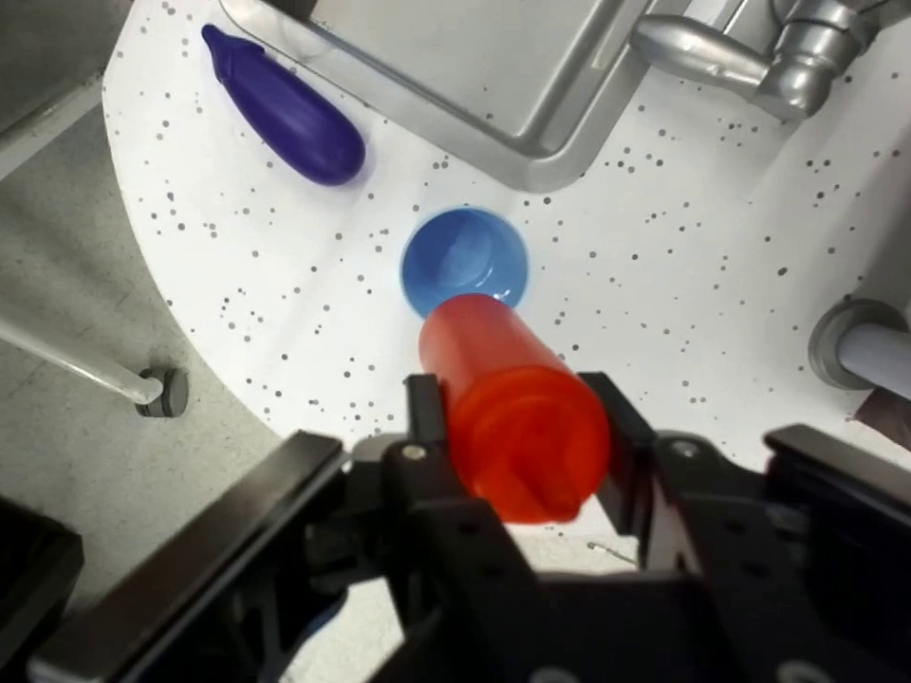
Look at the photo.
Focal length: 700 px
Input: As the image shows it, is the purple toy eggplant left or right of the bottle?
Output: left
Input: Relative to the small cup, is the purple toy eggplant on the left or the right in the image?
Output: left
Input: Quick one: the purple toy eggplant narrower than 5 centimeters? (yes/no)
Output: yes
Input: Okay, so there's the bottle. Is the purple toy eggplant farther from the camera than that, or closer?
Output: farther
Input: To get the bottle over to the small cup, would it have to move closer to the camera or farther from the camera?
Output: farther
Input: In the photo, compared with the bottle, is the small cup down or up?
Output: up
